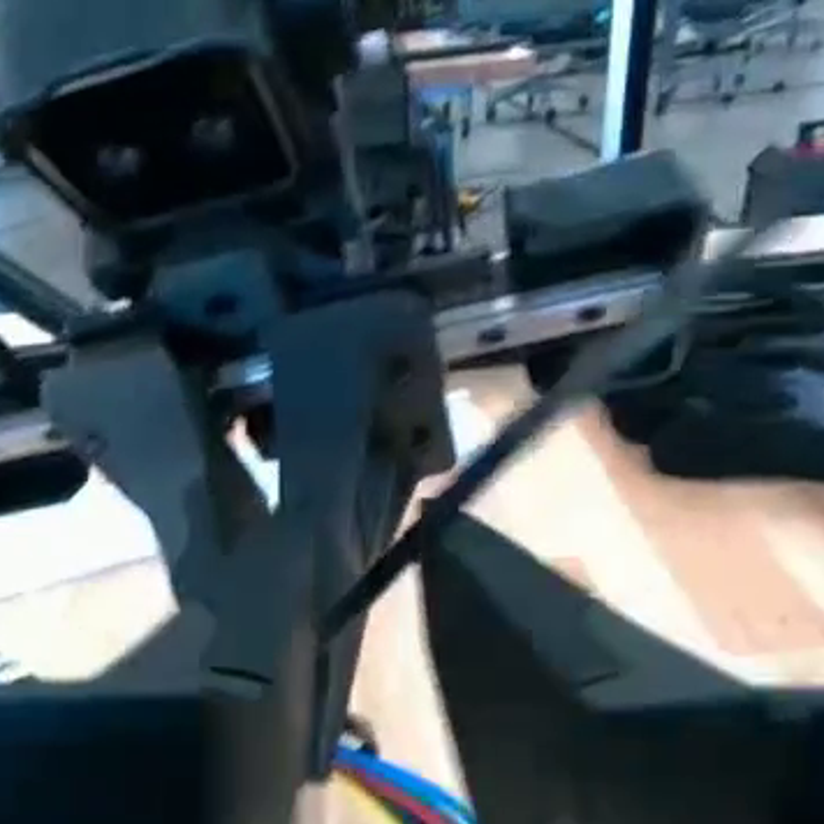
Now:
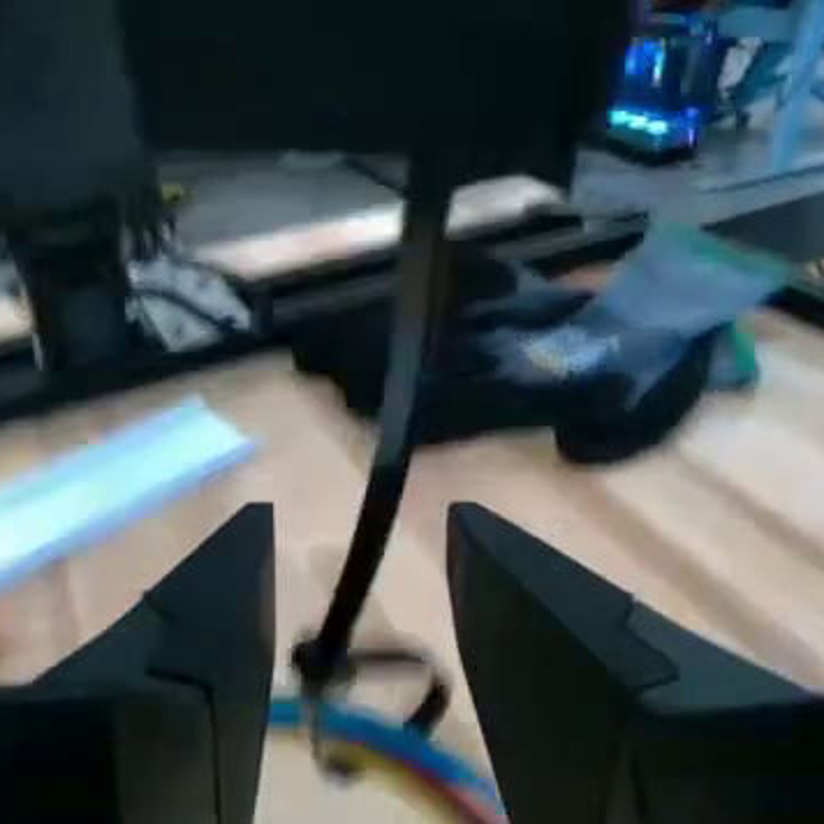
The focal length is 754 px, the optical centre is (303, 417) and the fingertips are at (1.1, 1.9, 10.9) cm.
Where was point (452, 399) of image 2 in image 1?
[727, 432]
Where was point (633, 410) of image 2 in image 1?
out of view
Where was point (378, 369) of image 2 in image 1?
[653, 392]
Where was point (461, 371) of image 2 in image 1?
[744, 403]
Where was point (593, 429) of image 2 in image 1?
out of view
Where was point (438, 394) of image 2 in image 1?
[710, 424]
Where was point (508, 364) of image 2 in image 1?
[805, 407]
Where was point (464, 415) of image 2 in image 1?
[740, 452]
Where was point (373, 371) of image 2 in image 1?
[647, 394]
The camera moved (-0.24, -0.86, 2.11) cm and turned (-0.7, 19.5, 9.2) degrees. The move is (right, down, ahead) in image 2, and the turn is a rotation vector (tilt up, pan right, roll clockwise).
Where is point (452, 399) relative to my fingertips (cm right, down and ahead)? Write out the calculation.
Same point in image 1: (727, 432)
Lens distortion: small, but the parallax is too slight for a reliable depth
Estimated depth ≈ 34.7 cm
Right of the camera = (x - centre x) · depth / focal length = (452 - 303) · 34.7 / 754 = 6.9 cm
Down from the camera = (y - centre y) · depth / focal length = (399 - 417) · 34.7 / 754 = -0.8 cm
Offset = (right, down, depth) - fingertips = (6.9, -0.8, 34.7) - (1.1, 1.9, 10.9) = (5.8, -2.7, 23.8) cm
Between the fingers? no
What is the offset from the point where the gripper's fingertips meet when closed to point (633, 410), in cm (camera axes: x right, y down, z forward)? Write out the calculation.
Same point in image 1: out of view, so can't triangulate
Estimated depth ≈ 33.2 cm
Right of the camera = (x - centre x) · depth / focal length = (633 - 303) · 33.2 / 754 = 14.5 cm
Down from the camera = (y - centre y) · depth / focal length = (410 - 417) · 33.2 / 754 = -0.3 cm
Offset = (right, down, depth) - fingertips = (14.5, -0.3, 33.2) - (1.1, 1.9, 10.9) = (13.4, -2.2, 22.3) cm
Between the fingers? no
